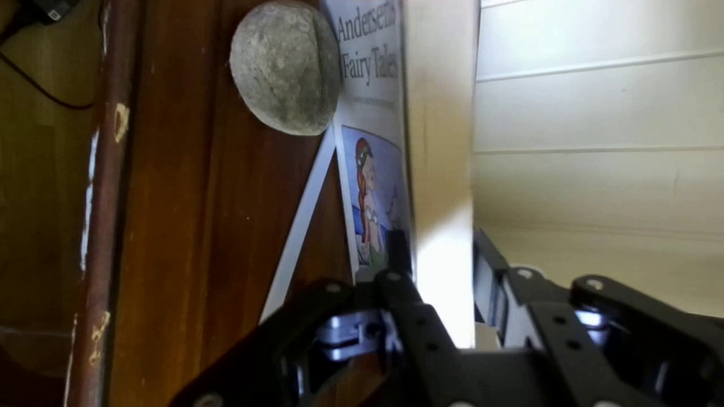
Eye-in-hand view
### I want to know how far the surface at (294,30) is from the surface at (234,207). Measure in cm.
8.2 cm.

### Of the surface at (586,372) and the surface at (282,213), is the latter farther from the camera? (yes/no)
Yes.

### What's the distance to the surface at (495,112) from the camera position (cm)?
45.3 cm.

### What's the camera's distance to the surface at (287,279) (cm)?
21.7 cm.

### does the surface at (581,66) sit closer to the lens than the surface at (234,207) does
(yes/no)
No.

### depth from camera for the surface at (294,30)
Measure in cm.
17.5 cm.

### Let me check the distance from the surface at (495,112) to the surface at (282,213). Measure in cm.
32.1 cm.

